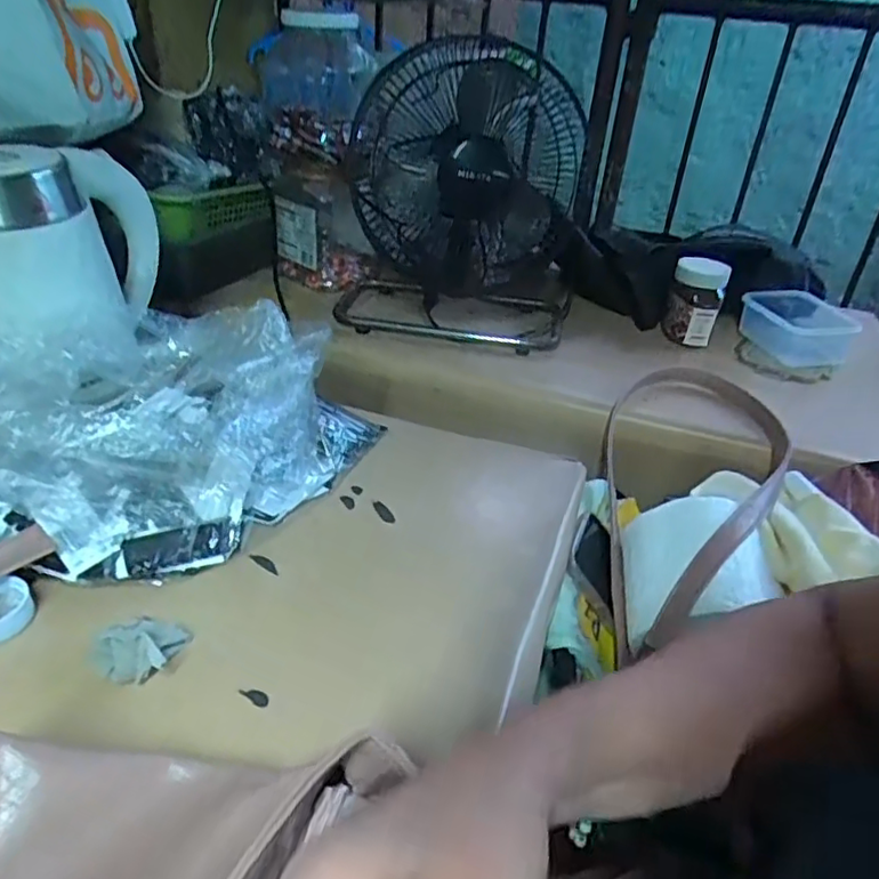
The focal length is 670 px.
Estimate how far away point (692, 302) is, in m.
0.825
